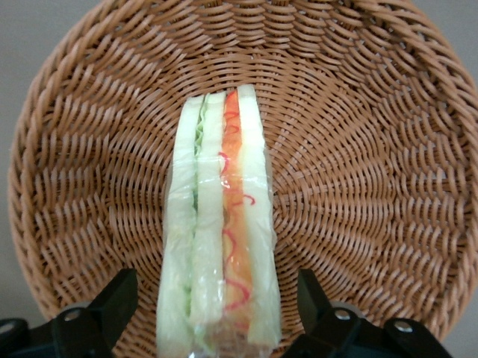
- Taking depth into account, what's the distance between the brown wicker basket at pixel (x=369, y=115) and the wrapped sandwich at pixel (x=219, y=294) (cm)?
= 16.7
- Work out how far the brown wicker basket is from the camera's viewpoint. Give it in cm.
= 20.9
